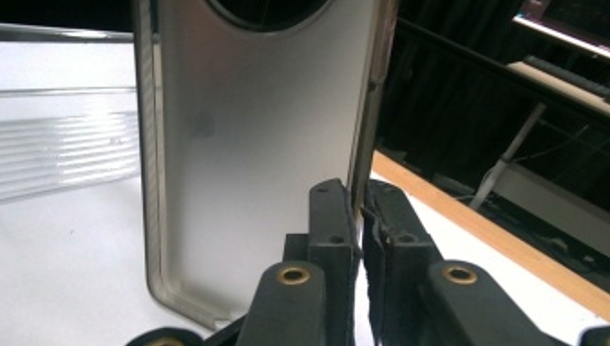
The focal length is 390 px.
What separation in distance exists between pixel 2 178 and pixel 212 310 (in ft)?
0.56

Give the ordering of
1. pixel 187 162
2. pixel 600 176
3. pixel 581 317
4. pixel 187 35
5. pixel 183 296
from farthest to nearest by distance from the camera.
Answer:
pixel 600 176 → pixel 581 317 → pixel 183 296 → pixel 187 162 → pixel 187 35

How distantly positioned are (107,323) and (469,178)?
2.09 metres

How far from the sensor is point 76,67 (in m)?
0.42

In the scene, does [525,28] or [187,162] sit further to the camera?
[525,28]

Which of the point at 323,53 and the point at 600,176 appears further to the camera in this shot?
the point at 600,176

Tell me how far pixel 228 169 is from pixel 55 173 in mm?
166

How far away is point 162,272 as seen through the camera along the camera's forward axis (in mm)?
202

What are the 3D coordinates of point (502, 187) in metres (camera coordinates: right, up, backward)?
(0.825, -0.061, -1.610)

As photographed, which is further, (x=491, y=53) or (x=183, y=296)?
(x=491, y=53)

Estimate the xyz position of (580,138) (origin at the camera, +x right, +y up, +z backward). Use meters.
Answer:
(1.142, 0.143, -1.588)

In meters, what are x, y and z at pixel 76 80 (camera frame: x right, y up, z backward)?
(-0.223, 0.090, -0.396)

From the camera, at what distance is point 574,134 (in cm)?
158.4

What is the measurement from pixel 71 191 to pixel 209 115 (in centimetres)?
15.5

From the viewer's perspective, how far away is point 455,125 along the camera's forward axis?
2.01 meters

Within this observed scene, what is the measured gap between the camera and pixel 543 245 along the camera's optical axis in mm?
1809

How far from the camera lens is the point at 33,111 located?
330mm

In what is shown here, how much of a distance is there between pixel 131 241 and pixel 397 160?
2.06 meters

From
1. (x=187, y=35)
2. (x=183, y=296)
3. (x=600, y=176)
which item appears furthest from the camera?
(x=600, y=176)

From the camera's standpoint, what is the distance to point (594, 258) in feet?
5.72

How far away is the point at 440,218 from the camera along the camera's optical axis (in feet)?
1.28

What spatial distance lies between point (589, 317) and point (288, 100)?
0.34 metres

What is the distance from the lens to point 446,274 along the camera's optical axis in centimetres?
7.0
